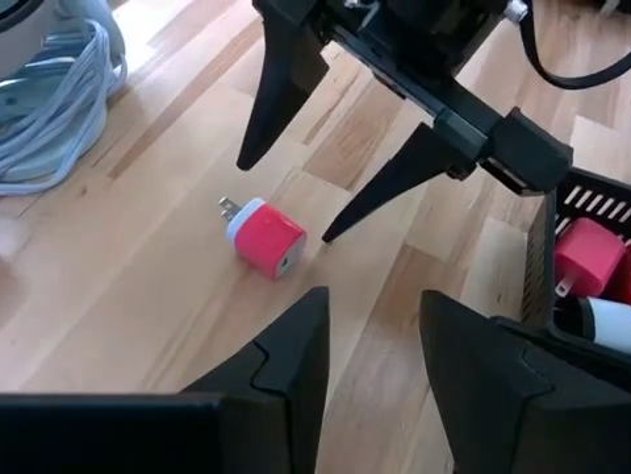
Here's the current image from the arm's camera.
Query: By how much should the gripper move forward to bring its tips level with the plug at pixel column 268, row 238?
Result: 123 mm
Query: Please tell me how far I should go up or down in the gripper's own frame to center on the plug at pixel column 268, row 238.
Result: 24 mm down
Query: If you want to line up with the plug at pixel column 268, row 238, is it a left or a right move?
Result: left
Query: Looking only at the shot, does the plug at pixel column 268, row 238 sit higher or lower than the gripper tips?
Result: higher
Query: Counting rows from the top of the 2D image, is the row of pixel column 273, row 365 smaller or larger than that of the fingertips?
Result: larger
